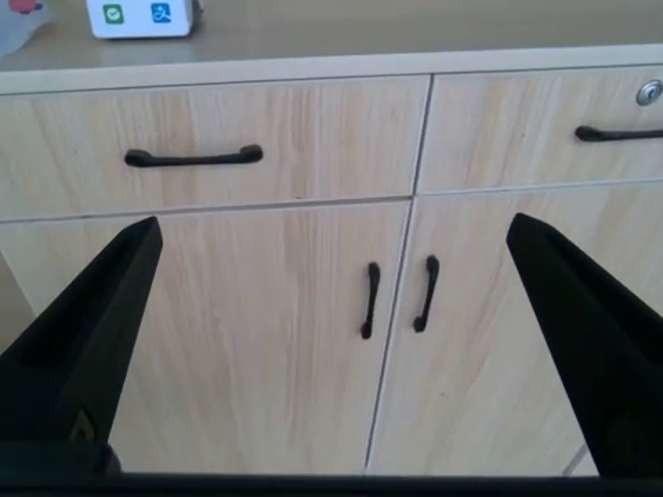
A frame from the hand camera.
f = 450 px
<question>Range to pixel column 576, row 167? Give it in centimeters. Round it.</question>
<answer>54</answer>
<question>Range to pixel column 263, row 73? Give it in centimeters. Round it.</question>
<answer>40</answer>
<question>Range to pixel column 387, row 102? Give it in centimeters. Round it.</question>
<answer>44</answer>
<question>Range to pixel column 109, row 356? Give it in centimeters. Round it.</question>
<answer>8</answer>
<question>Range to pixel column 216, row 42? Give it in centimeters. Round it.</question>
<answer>44</answer>
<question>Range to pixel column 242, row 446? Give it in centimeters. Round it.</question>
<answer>81</answer>
